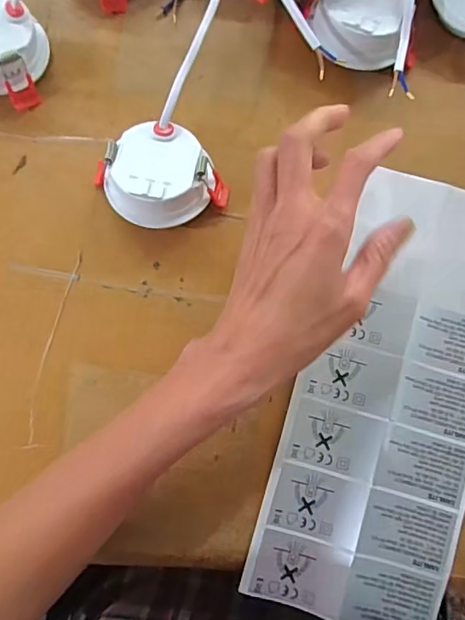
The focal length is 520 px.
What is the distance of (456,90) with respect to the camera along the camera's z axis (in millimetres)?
370

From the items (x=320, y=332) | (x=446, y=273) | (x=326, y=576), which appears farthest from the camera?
(x=446, y=273)

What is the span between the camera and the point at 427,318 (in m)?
0.34

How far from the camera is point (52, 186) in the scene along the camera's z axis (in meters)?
0.36

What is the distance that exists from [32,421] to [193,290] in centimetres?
13.5

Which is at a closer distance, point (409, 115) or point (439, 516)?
point (439, 516)

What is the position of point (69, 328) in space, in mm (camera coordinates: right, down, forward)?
(-108, 13, 346)

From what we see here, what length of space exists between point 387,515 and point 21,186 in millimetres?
327

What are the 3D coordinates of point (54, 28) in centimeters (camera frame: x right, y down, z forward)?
(-12.6, -20.0, 37.8)

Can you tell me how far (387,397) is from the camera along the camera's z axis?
33.2cm

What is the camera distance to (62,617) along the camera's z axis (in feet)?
1.19

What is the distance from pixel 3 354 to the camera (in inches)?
13.53

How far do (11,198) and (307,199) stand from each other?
8.36 inches

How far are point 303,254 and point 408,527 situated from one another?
196mm

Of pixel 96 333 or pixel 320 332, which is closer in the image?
pixel 320 332

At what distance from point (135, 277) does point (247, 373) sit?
133mm

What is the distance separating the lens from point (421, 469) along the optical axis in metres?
0.33

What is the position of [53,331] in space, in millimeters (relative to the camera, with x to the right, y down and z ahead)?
(-119, 15, 346)

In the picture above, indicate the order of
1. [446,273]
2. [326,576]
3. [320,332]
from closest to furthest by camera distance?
[320,332] → [326,576] → [446,273]

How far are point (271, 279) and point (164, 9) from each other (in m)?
0.24

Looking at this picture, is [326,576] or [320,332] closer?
[320,332]

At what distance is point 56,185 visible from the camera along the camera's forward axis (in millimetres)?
363

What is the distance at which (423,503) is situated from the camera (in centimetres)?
32.4
